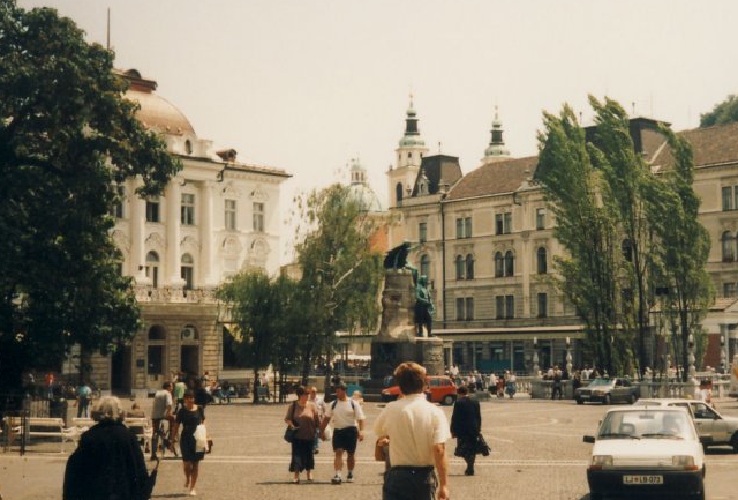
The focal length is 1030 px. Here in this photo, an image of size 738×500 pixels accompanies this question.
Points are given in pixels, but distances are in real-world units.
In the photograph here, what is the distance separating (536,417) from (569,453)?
13.5m

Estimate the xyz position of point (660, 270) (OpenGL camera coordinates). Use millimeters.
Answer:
(12949, -930, -44928)

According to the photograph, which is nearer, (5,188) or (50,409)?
(5,188)

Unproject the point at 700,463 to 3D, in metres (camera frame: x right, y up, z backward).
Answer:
(4.72, -3.04, -14.38)

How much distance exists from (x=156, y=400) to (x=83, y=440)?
12974 millimetres

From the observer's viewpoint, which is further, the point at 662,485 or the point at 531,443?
the point at 531,443

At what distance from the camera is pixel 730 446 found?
81.9 ft

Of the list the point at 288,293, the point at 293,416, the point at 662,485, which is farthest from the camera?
the point at 288,293

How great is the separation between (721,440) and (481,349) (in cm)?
5397

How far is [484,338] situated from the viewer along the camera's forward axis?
77.9 m

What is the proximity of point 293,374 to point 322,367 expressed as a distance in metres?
1.59

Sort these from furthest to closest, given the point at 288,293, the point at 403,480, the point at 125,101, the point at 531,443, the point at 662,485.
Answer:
the point at 288,293, the point at 531,443, the point at 125,101, the point at 662,485, the point at 403,480

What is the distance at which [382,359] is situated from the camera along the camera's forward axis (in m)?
45.1

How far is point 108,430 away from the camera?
9.12 metres

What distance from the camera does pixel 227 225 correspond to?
26078 mm

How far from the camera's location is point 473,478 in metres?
18.7

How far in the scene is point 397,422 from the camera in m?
8.52

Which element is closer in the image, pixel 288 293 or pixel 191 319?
pixel 191 319

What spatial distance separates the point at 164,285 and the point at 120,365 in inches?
198

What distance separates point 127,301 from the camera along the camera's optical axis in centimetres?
2519

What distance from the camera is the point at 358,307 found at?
167 ft

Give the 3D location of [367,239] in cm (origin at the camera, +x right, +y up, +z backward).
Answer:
(-7, 52, -5190)

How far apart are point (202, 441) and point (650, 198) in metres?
33.8
